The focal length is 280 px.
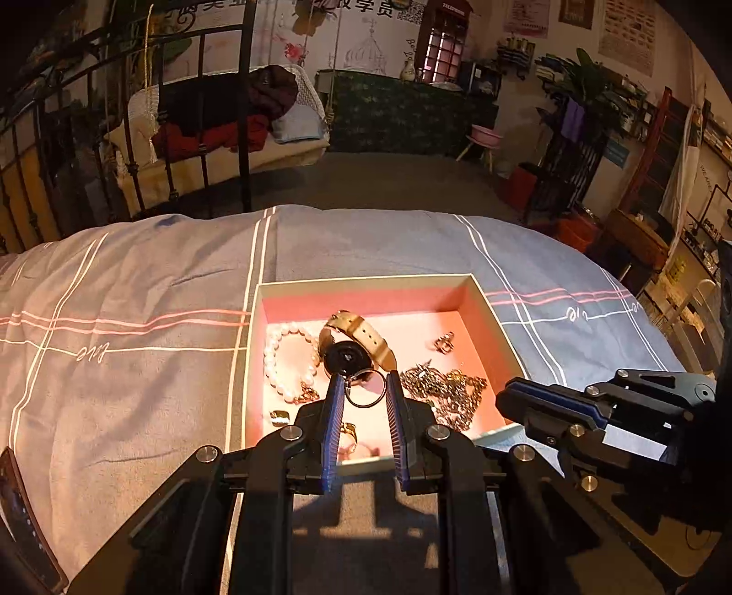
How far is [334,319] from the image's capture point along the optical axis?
0.200 metres

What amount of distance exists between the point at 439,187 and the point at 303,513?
2079 millimetres

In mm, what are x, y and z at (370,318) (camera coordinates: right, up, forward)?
(4, -9, 271)

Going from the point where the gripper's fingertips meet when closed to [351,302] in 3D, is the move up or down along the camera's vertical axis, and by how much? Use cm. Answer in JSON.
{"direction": "up", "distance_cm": 4.0}

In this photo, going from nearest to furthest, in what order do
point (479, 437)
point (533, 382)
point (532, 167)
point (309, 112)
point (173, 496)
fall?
point (173, 496) → point (533, 382) → point (479, 437) → point (309, 112) → point (532, 167)

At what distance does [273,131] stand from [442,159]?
72.19 inches

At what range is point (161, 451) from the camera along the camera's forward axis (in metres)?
0.155

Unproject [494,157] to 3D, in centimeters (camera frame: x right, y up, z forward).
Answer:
(136.5, 160.7, 246.0)

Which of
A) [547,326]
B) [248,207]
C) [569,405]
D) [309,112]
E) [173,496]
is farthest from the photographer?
[309,112]

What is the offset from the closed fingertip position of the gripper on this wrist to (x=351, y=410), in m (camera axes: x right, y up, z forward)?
(-0.011, -0.045, 0.078)

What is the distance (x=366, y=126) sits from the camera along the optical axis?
6.586 feet

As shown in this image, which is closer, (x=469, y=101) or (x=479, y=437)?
(x=479, y=437)

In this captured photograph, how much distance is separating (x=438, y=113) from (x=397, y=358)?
2.747 m

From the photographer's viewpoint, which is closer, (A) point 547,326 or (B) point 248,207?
(A) point 547,326

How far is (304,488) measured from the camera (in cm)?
6.6

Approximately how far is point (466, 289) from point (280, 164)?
4.113ft

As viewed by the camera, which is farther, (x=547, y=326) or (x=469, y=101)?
(x=469, y=101)

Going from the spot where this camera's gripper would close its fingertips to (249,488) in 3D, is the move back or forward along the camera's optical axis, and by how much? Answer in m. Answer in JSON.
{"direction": "back", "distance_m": 0.075}

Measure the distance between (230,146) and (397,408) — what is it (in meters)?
1.394

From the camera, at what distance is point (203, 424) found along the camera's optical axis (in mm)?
182

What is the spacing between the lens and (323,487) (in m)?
0.066

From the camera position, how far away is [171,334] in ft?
0.753

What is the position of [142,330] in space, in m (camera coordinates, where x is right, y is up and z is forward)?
(-0.238, -0.023, 0.228)

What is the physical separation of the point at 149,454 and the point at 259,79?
1752 mm

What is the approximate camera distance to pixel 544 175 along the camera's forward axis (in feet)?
5.056

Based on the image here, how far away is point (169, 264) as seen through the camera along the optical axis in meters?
0.292

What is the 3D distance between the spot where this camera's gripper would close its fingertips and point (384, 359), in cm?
6.8
